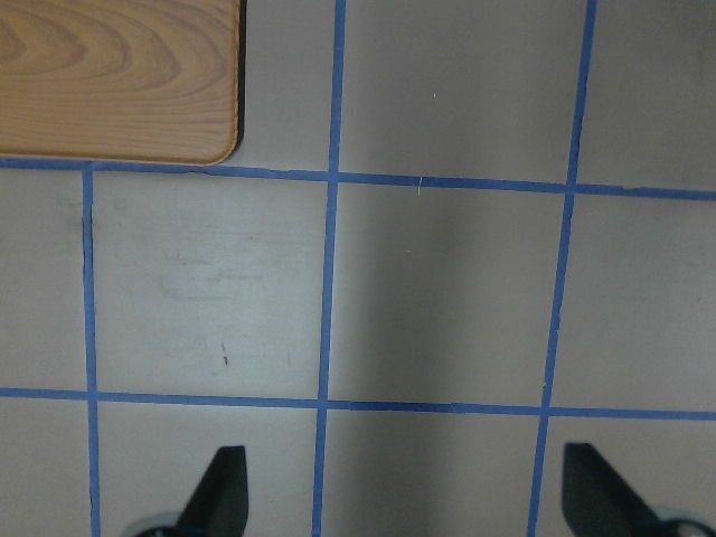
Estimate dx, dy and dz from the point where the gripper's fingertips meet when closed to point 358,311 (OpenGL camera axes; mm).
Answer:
(-16, 13, -377)

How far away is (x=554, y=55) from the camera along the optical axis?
504mm

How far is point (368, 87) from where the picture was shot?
0.504m

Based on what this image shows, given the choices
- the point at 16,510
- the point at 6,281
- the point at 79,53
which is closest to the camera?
the point at 79,53

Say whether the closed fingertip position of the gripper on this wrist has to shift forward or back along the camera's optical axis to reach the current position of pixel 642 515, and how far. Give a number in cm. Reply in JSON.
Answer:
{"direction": "back", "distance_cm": 5.0}

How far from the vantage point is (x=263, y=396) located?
0.548 m

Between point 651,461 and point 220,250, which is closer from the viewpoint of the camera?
point 220,250

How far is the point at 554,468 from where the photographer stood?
1.870ft

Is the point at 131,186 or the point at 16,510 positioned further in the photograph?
the point at 16,510

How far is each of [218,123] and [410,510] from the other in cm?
45.8

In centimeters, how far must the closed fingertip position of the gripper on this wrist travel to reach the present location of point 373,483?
44.4

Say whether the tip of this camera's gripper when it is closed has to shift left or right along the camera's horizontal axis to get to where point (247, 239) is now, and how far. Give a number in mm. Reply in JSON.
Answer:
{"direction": "left", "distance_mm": 128}

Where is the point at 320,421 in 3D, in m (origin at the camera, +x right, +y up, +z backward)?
(-0.045, -0.165, -0.554)

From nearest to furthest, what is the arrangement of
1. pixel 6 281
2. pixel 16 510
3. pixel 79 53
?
pixel 79 53 < pixel 6 281 < pixel 16 510

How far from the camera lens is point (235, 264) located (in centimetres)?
52.6

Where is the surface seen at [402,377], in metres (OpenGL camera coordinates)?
(0.042, -0.117, -0.549)

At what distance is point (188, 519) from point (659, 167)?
0.556 meters

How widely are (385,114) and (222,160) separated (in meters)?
0.165

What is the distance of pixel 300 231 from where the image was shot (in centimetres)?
52.3

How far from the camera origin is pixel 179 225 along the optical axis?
51.9 centimetres

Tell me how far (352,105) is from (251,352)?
272 mm

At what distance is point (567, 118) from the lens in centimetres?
51.4

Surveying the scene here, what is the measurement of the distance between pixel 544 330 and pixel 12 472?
0.588m

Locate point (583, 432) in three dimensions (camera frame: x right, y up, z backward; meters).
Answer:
(0.241, -0.180, -0.565)

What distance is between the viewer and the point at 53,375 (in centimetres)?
53.8

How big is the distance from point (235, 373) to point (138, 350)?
10.3 centimetres
